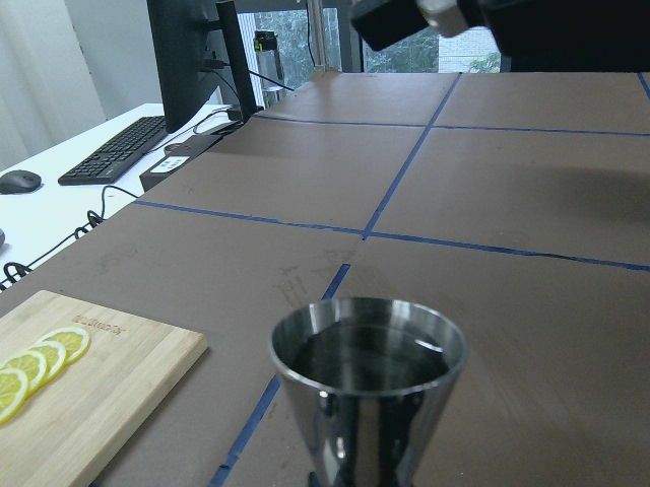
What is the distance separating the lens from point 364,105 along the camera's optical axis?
3.502 ft

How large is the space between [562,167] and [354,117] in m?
0.441

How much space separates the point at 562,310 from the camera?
0.461 meters

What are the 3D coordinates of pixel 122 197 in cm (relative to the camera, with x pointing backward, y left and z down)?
(-102.0, 43.9, -10.6)

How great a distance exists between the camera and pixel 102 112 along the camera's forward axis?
7.228 ft

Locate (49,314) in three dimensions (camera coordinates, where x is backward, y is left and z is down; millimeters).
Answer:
(-512, 300, 74)

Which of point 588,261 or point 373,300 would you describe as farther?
point 588,261

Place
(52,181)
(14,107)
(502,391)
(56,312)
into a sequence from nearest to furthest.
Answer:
1. (502,391)
2. (56,312)
3. (52,181)
4. (14,107)

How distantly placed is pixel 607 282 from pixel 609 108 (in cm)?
57.0

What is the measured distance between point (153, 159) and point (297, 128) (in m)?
0.421

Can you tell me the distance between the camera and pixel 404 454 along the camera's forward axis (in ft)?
0.351

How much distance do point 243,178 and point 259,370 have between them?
438 mm

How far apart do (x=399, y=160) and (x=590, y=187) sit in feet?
0.943

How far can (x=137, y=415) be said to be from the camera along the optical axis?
393 millimetres

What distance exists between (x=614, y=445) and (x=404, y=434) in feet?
1.061

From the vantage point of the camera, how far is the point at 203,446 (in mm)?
376

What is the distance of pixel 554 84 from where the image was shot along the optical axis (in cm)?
105.4

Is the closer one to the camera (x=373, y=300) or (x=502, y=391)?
(x=373, y=300)

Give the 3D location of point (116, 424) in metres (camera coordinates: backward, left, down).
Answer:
(-0.382, 0.169, 0.145)

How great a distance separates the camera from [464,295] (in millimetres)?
494

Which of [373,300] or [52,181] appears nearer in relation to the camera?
[373,300]

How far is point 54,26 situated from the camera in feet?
6.651

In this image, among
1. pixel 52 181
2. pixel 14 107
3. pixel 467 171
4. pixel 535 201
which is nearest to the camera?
pixel 535 201
